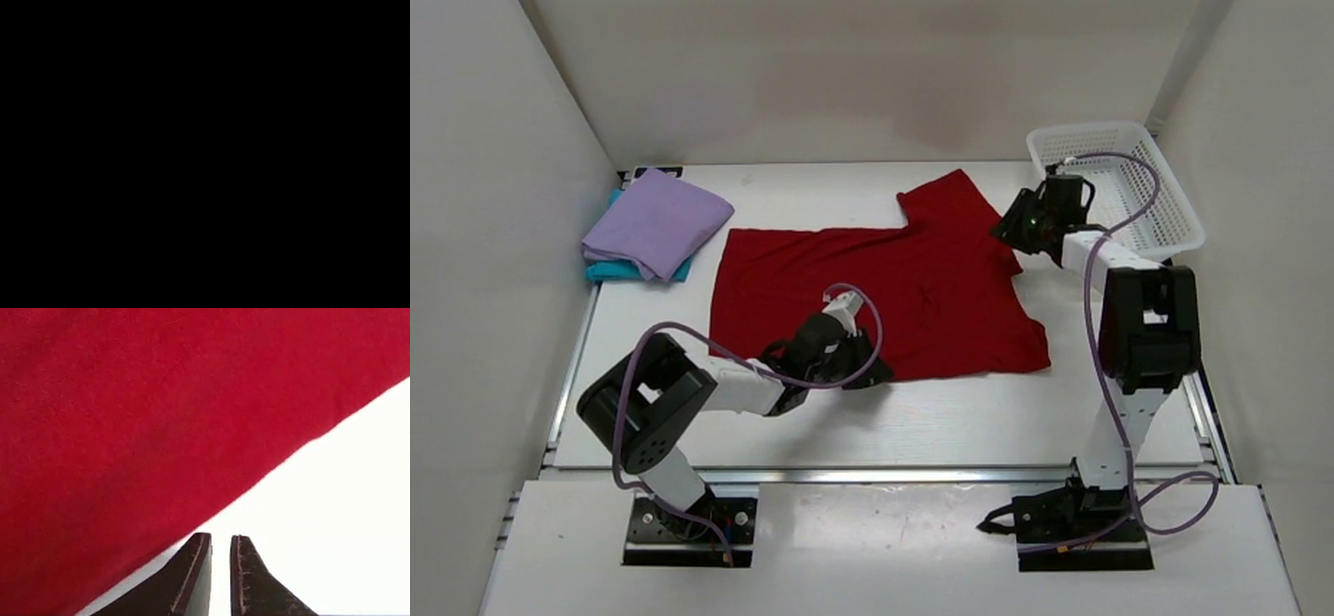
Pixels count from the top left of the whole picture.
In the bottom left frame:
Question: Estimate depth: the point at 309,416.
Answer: about 20.7 cm

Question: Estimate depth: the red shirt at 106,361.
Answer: about 14.6 cm

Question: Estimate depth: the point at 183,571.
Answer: about 10.8 cm

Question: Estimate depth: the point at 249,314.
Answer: about 18.4 cm

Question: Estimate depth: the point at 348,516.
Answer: about 23.4 cm

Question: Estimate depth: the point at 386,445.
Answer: about 25.3 cm

